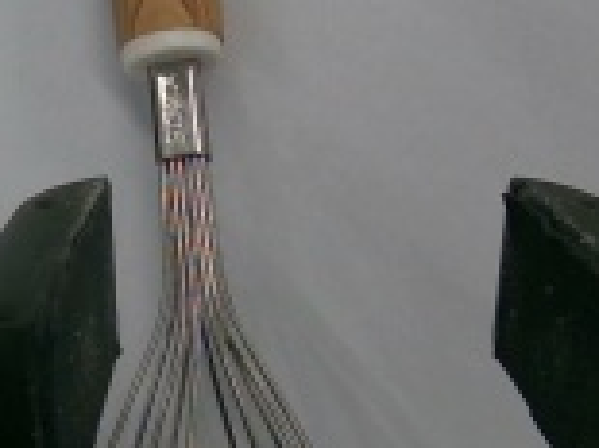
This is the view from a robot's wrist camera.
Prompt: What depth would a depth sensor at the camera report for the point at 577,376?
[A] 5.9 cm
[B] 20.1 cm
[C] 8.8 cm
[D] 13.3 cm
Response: [C]

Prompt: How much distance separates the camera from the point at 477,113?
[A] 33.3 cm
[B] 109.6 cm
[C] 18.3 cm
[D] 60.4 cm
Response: [C]

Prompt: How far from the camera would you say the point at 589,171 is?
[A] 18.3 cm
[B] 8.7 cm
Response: [A]

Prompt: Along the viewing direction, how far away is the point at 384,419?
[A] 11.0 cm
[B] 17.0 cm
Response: [B]

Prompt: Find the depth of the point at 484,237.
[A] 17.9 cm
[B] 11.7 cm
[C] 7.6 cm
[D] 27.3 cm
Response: [A]

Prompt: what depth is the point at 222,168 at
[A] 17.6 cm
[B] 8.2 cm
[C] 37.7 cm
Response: [A]

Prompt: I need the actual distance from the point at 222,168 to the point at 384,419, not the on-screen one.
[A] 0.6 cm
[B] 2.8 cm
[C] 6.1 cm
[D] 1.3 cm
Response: [C]

